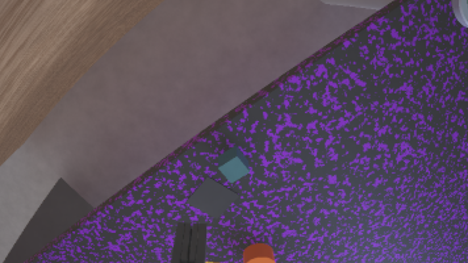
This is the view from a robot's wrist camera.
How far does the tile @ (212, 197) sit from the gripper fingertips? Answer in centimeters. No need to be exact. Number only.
35
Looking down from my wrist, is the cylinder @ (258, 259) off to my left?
no
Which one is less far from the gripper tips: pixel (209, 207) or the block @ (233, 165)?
block @ (233, 165)
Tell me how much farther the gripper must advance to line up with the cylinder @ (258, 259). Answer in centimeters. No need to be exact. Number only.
25
